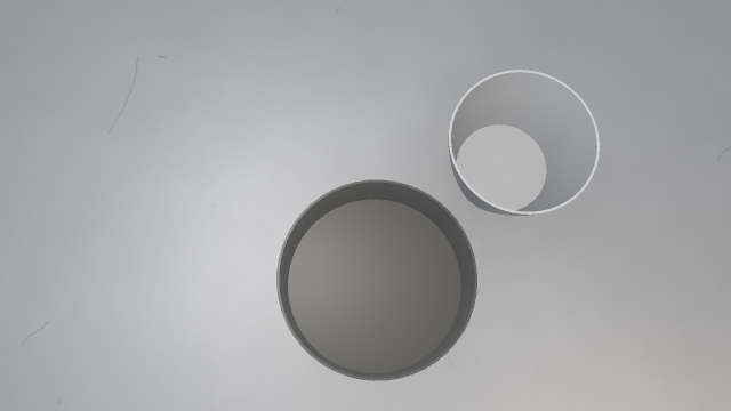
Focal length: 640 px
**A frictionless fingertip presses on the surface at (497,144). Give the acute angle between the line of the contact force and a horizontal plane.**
90 deg

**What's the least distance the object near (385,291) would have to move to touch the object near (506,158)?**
0.011 metres

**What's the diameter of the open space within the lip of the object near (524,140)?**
0.060 metres

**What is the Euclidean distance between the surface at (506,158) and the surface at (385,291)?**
0.086 metres

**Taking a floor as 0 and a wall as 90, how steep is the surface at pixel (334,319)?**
0 deg

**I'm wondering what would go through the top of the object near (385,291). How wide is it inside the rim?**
0.080 metres

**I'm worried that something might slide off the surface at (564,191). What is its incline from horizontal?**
79 deg

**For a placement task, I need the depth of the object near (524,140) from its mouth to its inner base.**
0.041 metres

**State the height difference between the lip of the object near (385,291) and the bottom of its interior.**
0.029 metres

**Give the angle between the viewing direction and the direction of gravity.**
12 deg

